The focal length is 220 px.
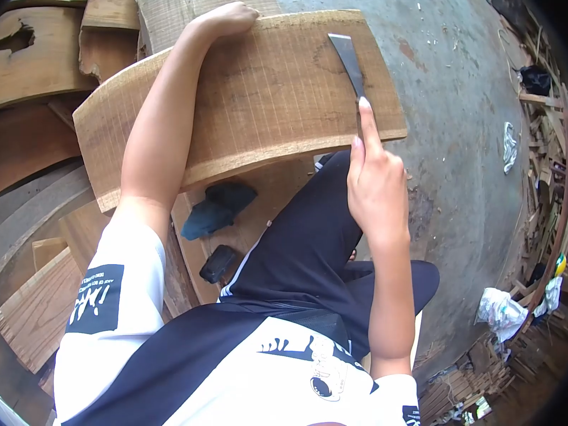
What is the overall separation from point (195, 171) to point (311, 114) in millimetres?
179

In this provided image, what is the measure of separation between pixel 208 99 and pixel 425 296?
68.5 centimetres

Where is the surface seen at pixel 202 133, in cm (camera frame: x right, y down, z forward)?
(-10.8, -10.7, 26.7)

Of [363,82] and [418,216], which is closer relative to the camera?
[363,82]

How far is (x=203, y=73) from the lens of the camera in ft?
0.789

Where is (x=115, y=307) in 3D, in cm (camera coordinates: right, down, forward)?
(-13.0, 7.4, 12.1)

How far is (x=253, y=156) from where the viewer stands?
0.289 m

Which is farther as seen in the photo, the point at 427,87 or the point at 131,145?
the point at 427,87

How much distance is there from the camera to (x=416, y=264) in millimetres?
498

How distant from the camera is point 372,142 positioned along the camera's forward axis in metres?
0.231

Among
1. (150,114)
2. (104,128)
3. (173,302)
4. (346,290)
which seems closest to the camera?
(150,114)

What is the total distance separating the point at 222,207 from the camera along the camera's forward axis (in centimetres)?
43.1

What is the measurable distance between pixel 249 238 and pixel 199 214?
149 millimetres

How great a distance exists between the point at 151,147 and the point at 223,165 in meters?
0.107

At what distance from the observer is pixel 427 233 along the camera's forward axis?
39.00 inches

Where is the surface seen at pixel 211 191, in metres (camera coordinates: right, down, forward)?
(-0.151, -0.045, 0.440)

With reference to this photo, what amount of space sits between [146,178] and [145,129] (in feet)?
0.181

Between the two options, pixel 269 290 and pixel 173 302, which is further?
pixel 173 302

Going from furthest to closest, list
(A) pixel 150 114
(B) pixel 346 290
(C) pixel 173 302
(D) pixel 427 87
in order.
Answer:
(D) pixel 427 87 → (C) pixel 173 302 → (B) pixel 346 290 → (A) pixel 150 114

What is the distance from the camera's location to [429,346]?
1.451 metres

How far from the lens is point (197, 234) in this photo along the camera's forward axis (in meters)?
0.445

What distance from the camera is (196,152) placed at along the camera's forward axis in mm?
274

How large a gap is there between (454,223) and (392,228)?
116.8cm
